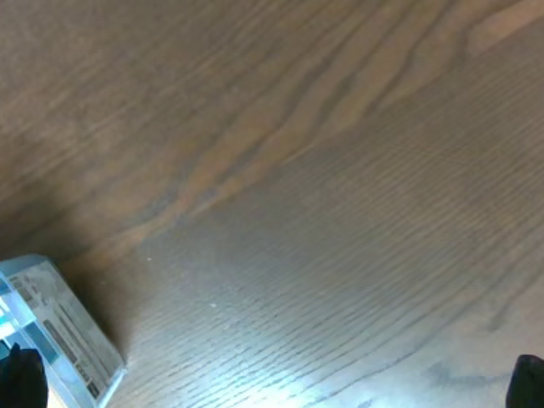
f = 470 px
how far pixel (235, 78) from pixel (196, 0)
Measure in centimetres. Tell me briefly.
They're about 5.7 centimetres apart.
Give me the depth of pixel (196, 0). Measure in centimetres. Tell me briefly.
Depth: 31.7 centimetres.
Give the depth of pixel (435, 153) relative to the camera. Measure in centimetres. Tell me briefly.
32.3 centimetres from the camera.
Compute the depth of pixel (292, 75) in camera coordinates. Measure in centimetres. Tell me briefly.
I'd estimate 32.0 centimetres.
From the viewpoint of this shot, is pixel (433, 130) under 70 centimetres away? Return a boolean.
true
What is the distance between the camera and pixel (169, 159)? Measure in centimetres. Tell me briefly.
Its depth is about 32.6 centimetres.
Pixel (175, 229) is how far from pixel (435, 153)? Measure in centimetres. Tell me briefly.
It comes to 18.8 centimetres.
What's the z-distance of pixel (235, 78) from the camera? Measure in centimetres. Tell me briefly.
Its depth is about 32.1 centimetres.
